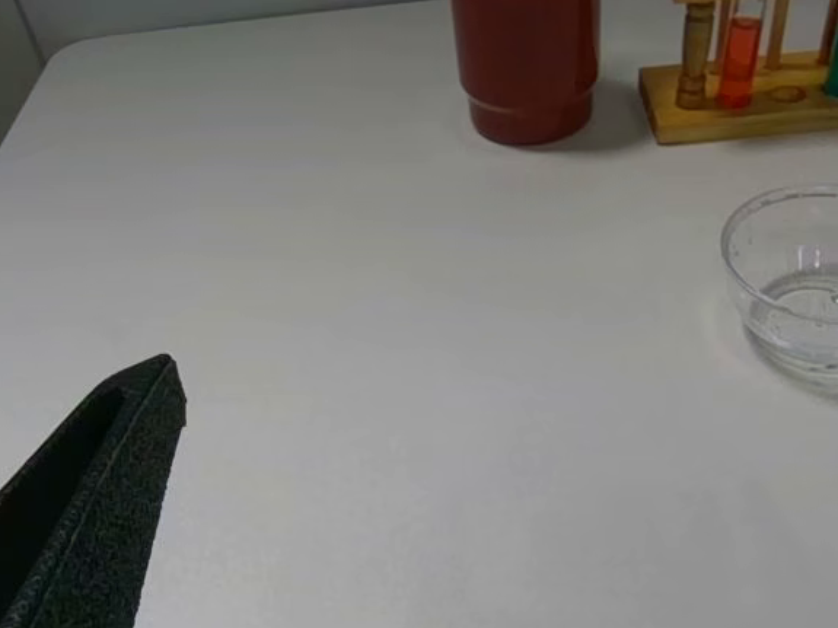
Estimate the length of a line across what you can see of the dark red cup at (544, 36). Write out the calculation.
Real size: about 7.3 cm
Endpoints: (455, 36), (598, 36)
Apparent size = 598 - 455 = 143 px
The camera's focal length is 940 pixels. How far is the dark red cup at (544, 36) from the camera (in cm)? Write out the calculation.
Distance = focal length * real size / apparent size = 940 * 7.3 / 143 = 48.0 cm
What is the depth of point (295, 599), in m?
0.33
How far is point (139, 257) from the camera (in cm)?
47.8
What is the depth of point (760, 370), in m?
0.38
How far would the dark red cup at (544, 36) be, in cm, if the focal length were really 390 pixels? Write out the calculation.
Distance = focal length * real size / apparent size = 390 * 7.3 / 143 = 19.9 cm
